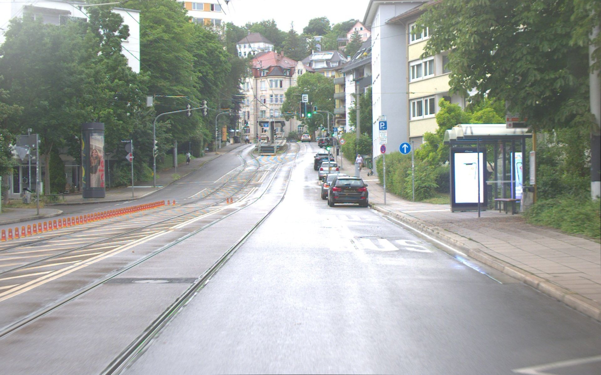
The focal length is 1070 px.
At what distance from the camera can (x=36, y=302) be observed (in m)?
12.8

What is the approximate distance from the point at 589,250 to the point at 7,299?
1057cm

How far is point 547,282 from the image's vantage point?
14.6m

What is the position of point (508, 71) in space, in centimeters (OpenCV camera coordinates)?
(565, -301, 2892)

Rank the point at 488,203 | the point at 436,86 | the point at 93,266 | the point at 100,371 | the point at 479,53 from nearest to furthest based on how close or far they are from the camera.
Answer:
1. the point at 100,371
2. the point at 93,266
3. the point at 479,53
4. the point at 488,203
5. the point at 436,86

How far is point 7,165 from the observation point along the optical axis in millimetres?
48140

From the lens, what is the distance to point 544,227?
2625 centimetres

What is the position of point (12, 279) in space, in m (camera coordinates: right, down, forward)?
(-4.24, 1.42, 15.91)

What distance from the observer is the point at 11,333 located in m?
10.4

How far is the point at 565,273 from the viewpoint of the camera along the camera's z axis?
15.8m

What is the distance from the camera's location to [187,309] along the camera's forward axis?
39.1 feet

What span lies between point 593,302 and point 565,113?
15711mm

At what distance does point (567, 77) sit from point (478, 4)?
3.52 metres

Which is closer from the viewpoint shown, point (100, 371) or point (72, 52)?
point (100, 371)

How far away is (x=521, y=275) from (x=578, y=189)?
1454 centimetres

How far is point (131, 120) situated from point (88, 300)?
65013 mm

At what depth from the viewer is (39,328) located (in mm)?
10709

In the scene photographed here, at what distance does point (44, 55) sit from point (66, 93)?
7.99ft

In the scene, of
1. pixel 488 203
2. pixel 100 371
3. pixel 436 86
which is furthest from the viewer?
pixel 436 86

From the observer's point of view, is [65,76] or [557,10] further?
[65,76]

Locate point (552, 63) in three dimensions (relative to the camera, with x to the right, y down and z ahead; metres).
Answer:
(6.31, -2.97, 26.66)

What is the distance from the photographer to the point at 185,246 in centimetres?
2308

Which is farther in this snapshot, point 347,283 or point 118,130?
point 118,130
